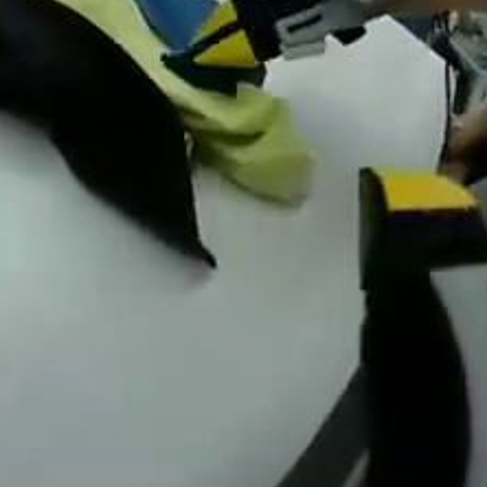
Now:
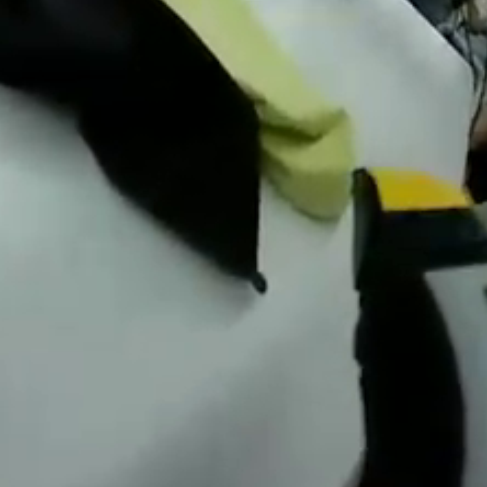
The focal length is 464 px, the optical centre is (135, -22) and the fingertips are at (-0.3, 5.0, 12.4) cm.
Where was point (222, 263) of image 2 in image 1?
[181, 246]
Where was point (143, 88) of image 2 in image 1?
[99, 105]
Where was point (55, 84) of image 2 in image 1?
[32, 106]
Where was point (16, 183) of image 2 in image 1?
[2, 190]
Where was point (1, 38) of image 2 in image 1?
out of view
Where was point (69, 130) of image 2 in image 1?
[44, 143]
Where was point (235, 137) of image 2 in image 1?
[171, 135]
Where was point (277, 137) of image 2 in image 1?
[224, 138]
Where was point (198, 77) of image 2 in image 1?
[139, 95]
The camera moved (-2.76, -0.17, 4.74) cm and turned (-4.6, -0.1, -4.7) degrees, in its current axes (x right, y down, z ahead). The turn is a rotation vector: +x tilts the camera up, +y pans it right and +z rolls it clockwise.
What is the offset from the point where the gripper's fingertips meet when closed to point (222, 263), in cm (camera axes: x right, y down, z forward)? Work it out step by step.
Same point in image 1: (181, 246)
Lens distortion: too large to triangulate
Depth ≈ 18.8 cm
Right of the camera ≈ 4.2 cm
Down from the camera ≈ 13.6 cm
From the fingertips = (right, down, depth) − fingertips = (4.2, 13.6, 18.8) − (-0.3, 5.0, 12.4) = (4.5, 8.6, 6.4) cm
Would the fingertips close on that exact spot? no
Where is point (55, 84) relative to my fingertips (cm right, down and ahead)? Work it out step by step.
Same point in image 1: (32, 106)
Lens distortion: too large to triangulate
Depth ≈ 22.2 cm
Right of the camera = (x − centre x) × depth ÷ focal length = (55 − 135) × 22.2 ÷ 464 = -3.8 cm
Down from the camera = (y − centre y) × depth ÷ focal length = (84 − (-22)) × 22.2 ÷ 464 = 5.1 cm
From the fingertips = (right, down, depth) − fingertips = (-3.8, 5.1, 22.2) − (-0.3, 5.0, 12.4) = (-3.5, 0.1, 9.8) cm
Would the fingertips close on that exact spot? no
